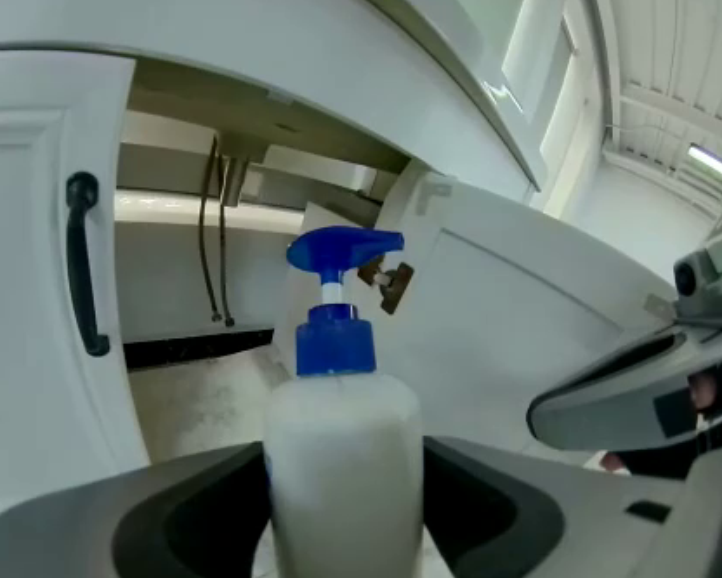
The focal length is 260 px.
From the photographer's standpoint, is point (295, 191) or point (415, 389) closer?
point (415, 389)

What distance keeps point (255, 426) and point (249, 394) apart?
68 millimetres

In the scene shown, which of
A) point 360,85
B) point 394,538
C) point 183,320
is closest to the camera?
point 394,538

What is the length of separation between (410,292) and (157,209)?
52.8 cm

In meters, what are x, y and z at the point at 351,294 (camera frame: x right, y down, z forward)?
(-0.014, 0.007, 0.373)

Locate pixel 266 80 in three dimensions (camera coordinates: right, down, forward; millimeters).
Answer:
(-54, -128, 132)

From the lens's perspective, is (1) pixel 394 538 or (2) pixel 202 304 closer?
(1) pixel 394 538

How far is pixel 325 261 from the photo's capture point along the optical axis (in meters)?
0.096

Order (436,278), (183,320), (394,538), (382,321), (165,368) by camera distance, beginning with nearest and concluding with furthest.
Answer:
(394,538) → (436,278) → (382,321) → (165,368) → (183,320)

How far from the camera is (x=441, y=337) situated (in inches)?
10.58

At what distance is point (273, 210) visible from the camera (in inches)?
24.95

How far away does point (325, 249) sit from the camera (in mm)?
94

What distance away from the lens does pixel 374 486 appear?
62 millimetres

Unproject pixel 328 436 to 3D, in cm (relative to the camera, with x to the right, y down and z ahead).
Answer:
(-0.8, 4.0, 6.3)

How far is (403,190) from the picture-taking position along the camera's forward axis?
29.9cm

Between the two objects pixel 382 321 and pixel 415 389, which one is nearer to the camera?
pixel 415 389

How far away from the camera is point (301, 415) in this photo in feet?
0.218

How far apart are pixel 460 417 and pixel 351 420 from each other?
237 millimetres

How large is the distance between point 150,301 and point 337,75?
627 mm

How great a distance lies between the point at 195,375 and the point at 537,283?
52.8 centimetres

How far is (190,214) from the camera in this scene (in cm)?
50.3

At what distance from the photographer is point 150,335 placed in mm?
546

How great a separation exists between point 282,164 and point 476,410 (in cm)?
58.8
